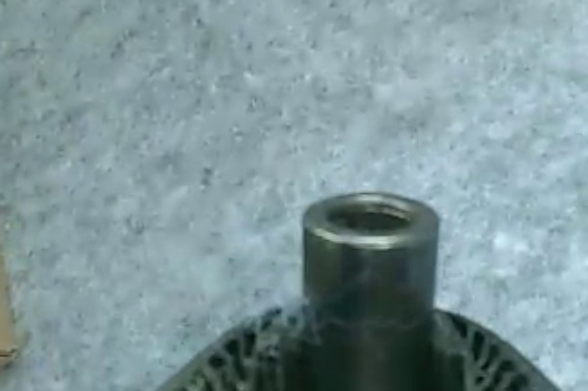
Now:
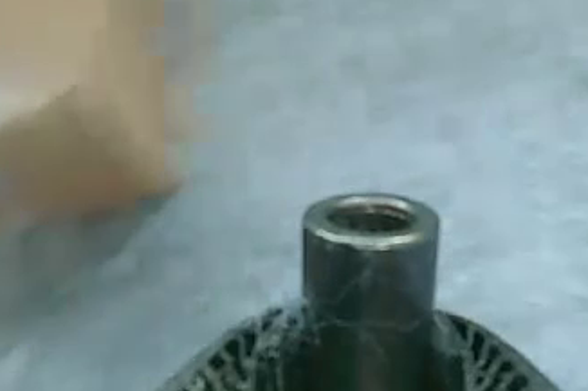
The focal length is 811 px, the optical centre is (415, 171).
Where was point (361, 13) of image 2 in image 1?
[151, 109]
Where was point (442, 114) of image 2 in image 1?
[253, 193]
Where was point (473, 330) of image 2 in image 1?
on the gripper
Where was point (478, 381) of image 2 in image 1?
on the gripper
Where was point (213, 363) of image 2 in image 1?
on the gripper
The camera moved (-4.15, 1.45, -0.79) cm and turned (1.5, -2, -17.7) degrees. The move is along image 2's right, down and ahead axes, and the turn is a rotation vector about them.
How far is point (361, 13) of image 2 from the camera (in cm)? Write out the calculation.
In image 1: (151, 109)
Lens distortion: small
Corrected for the turn = (151, 109) rotated by (-1.5, 2, 17.7) degrees = (210, 59)
Shift in x = 210 − 361 = -151 px
Pixels from centre = 210 − 415 = -205 px
Depth = (focal length × move right − pixels from centre × move ahead) / shift = (811 × (-4.15) − (-205) × (-0.79)) / (-151) = (-3365.65 − 161.95) / (-151) = -3527.6 / (-151) = 23.4 cm
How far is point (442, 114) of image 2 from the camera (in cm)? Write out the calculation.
In image 1: (253, 193)
Lens distortion: small
Corrected for the turn = (253, 193) rotated by (-1.5, 2, 17.7) degrees = (280, 168)
Shift in x = 280 − 442 = -162 px
Pixels from centre = 280 − 415 = -135 px
Depth = (focal length × move right − pixels from centre × move ahead) / shift = (811 × (-4.15) − (-135) × (-0.79)) / (-162) = (-3365.65 − 106.65) / (-162) = -3472.3 / (-162) = 21.4 cm
